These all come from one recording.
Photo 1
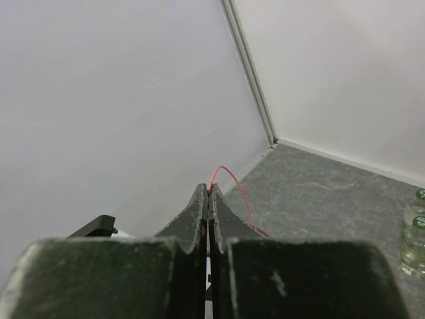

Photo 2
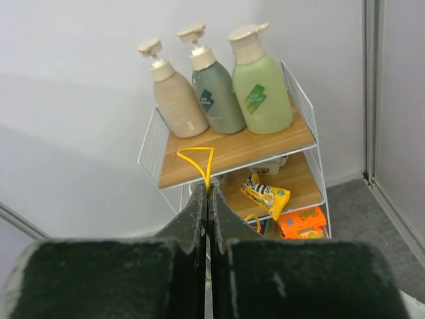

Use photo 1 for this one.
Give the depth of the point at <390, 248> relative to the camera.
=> About 0.602 m
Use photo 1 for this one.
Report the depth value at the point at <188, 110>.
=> About 0.850 m
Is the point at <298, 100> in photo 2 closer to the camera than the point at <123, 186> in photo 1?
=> Yes
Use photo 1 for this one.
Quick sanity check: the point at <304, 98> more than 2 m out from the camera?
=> No
